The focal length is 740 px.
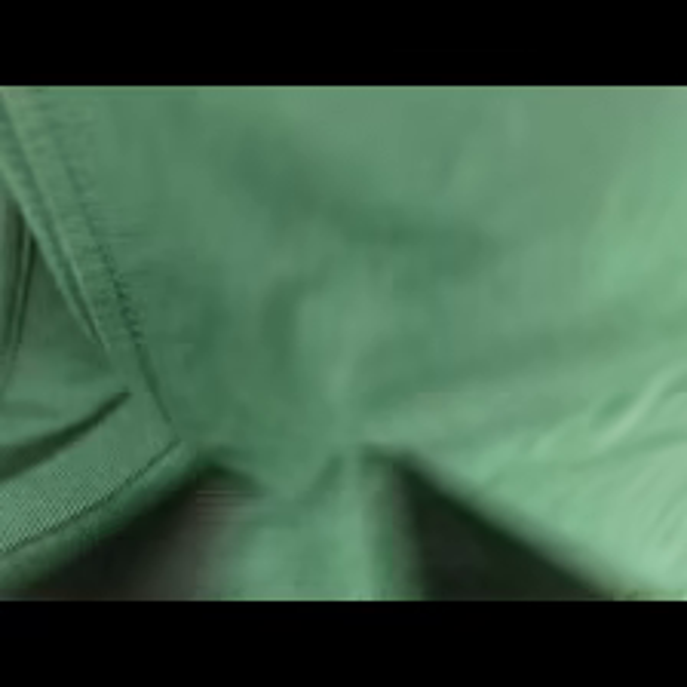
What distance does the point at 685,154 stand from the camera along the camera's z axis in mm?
240
